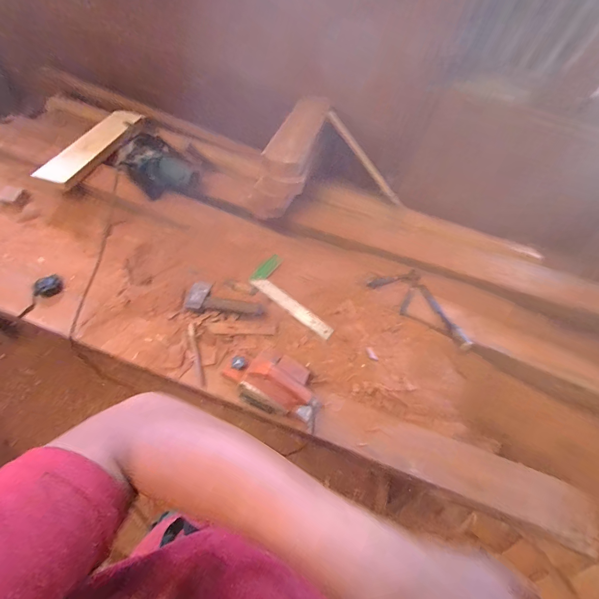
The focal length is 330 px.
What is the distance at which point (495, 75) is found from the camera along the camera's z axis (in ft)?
4.426

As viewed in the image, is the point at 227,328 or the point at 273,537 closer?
the point at 273,537

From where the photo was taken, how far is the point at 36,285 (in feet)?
3.432

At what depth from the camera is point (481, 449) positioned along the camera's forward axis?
869mm

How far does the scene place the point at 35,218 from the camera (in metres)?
1.315

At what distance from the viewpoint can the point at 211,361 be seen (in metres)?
0.949

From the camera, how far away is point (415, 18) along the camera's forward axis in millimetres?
1311

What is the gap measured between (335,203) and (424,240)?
1.192 ft

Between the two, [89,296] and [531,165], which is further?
[531,165]

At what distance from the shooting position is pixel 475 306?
1.139 metres

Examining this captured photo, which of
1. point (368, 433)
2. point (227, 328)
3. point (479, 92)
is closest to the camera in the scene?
point (368, 433)

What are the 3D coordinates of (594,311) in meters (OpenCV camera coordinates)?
(0.984, 0.042, 1.087)

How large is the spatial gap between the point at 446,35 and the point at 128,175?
4.452 ft

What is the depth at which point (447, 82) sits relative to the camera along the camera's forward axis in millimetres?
1400

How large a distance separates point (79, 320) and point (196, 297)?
35.7 centimetres

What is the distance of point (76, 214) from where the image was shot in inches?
47.79

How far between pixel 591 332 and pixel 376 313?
30.62 inches

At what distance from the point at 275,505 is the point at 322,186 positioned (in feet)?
3.863

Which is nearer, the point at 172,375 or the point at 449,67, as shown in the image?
the point at 172,375

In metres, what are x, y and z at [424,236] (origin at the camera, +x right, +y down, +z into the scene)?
(0.468, -0.237, 1.218)

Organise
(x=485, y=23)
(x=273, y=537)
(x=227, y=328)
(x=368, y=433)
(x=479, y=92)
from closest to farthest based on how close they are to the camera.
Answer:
(x=273, y=537)
(x=368, y=433)
(x=227, y=328)
(x=485, y=23)
(x=479, y=92)

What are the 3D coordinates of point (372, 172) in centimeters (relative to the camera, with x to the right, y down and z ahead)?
(28.9, -50.0, 128.7)

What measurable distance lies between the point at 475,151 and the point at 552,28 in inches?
18.00
